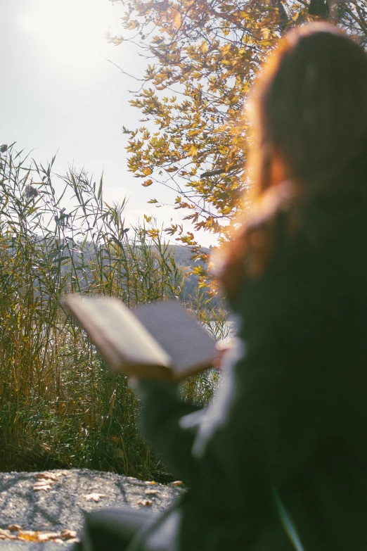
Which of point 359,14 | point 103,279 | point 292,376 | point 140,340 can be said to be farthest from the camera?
point 103,279

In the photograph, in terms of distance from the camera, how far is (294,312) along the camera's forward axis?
2.13 ft

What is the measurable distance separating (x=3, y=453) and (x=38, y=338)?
83 centimetres

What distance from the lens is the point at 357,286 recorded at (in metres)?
0.66

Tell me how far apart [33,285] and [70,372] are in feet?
2.48

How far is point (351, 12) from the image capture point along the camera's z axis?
3182 millimetres

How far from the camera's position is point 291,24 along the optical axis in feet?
10.0

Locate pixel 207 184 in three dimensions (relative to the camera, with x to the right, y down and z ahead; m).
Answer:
(0.17, -0.63, 3.33)

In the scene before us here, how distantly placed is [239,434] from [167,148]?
3.21m

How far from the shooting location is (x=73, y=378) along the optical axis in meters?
3.50

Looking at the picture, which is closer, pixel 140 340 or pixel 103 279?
pixel 140 340

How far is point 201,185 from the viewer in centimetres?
330

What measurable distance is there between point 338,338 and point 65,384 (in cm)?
312

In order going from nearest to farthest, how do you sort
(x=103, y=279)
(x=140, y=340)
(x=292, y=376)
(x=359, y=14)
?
(x=292, y=376)
(x=140, y=340)
(x=359, y=14)
(x=103, y=279)

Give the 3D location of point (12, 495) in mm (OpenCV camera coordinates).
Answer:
(-845, 1086, 2385)

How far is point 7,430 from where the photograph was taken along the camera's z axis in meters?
3.35

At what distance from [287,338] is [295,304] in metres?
0.05

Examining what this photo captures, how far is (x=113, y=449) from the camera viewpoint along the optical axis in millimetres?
3141

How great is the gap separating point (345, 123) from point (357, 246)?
8.1 inches

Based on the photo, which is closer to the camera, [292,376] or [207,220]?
[292,376]

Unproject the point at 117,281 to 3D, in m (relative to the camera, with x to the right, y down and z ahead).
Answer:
(-0.53, 0.04, 3.86)

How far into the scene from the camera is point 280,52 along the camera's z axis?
833 mm

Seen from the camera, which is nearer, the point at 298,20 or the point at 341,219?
the point at 341,219
